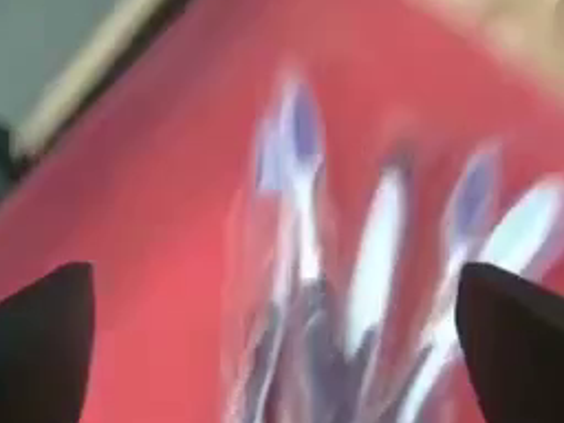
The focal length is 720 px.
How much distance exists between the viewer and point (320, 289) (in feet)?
0.779

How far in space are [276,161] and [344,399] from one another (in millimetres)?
82

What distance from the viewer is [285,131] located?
0.817 feet

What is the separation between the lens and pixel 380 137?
248 millimetres

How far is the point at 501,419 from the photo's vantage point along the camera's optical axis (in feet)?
0.321

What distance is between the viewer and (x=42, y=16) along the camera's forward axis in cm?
101.3

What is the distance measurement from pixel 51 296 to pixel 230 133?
0.585ft

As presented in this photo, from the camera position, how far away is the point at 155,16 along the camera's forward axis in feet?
0.901

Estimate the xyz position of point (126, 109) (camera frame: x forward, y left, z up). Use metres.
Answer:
(0.273, 0.061, 0.040)

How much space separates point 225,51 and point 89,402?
0.139 meters

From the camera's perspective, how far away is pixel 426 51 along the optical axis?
250mm

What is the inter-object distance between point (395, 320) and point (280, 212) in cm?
5.2

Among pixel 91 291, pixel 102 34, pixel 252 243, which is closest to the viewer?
pixel 91 291

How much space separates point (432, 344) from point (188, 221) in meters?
0.094

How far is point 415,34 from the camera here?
0.252m

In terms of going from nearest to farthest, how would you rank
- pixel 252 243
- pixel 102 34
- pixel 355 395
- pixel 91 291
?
pixel 91 291 → pixel 355 395 → pixel 252 243 → pixel 102 34

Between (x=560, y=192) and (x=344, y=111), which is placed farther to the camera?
(x=344, y=111)

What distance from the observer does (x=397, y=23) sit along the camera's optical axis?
255 millimetres

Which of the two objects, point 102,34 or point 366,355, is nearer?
point 366,355

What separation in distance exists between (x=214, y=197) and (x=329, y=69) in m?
0.062

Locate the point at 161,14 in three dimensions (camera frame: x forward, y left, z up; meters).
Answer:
(0.275, 0.048, 0.078)

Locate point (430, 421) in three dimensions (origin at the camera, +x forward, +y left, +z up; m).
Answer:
(0.227, -0.045, -0.064)

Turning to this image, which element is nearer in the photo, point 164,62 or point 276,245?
point 276,245
